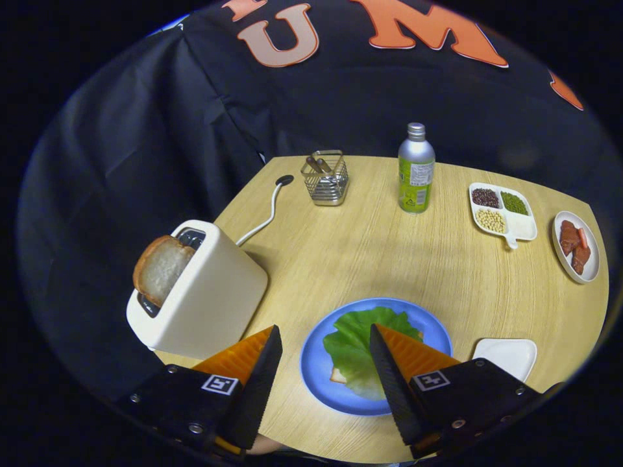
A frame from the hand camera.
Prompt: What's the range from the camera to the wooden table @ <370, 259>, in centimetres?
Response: 36.2

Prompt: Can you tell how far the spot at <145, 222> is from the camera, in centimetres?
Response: 67.4

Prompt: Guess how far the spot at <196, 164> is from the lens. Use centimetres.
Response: 83.3

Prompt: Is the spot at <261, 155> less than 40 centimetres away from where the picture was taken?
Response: No.

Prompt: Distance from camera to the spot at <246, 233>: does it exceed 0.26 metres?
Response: Yes.

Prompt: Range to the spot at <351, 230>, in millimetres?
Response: 417

